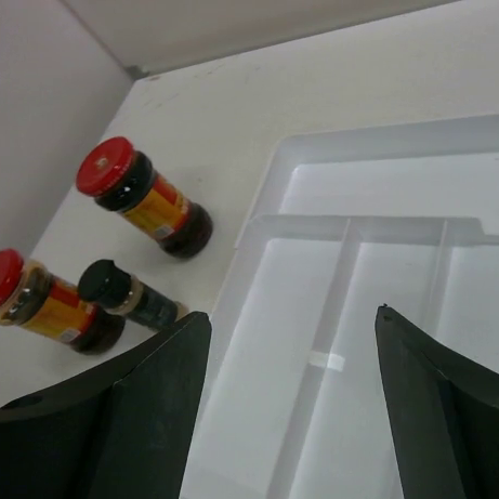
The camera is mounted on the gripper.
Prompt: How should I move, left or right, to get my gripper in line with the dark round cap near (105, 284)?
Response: Left, that's it.

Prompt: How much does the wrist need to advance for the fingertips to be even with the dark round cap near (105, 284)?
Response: It's 0.136 m.

